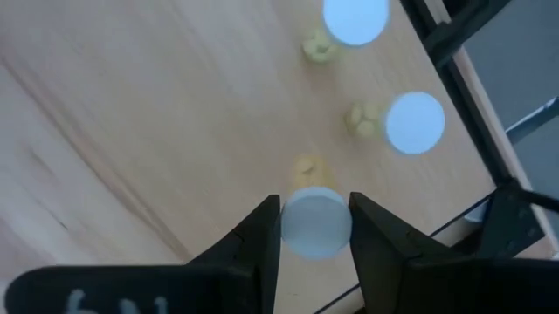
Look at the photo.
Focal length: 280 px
How long is a straight line from the fingertips to the yellow bottle at (316, 222)? Answer: About 14mm.
